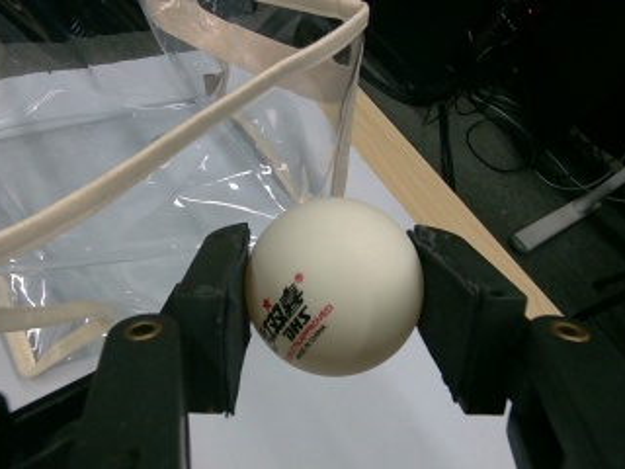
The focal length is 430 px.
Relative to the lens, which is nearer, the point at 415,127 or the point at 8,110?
the point at 8,110

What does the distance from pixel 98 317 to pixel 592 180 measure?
71.78 inches

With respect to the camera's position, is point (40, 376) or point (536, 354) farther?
point (40, 376)

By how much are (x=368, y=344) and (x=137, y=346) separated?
3.9 cm

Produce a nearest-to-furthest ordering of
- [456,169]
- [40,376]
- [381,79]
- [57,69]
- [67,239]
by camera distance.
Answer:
[40,376] → [67,239] → [57,69] → [456,169] → [381,79]

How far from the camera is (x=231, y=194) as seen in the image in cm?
37.6

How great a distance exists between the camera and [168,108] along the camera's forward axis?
409mm

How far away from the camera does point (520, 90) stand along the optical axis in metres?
1.741

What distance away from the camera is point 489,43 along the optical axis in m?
1.722

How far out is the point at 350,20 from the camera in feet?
0.648

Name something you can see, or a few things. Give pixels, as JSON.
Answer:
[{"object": "clear bag", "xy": [125, 147]}]

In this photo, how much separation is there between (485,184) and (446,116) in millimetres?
324

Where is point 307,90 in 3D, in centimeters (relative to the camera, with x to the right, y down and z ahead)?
(-0.3, -8.7, 25.7)

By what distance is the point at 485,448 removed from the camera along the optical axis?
318 mm

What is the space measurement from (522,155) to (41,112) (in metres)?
1.670

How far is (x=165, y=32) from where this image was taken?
11.40 inches

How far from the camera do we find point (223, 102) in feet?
0.530

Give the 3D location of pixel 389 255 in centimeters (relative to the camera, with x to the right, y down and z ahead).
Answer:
(1.4, 0.4, 8.0)
